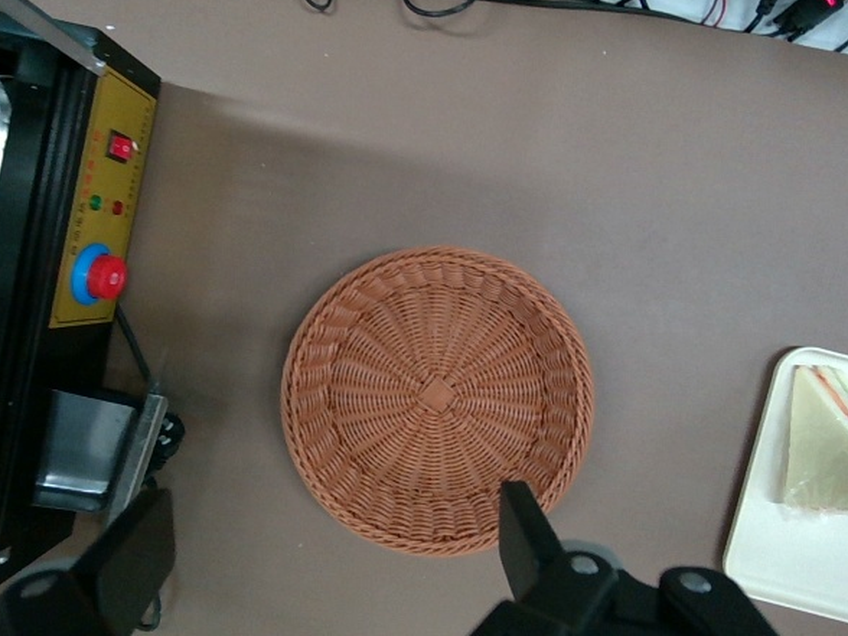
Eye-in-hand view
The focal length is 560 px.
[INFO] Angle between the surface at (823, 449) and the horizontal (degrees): 2 degrees
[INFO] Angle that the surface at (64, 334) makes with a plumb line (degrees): 3 degrees
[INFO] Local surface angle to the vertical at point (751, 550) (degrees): 89 degrees
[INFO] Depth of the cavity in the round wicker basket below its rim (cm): 4.8 centimeters
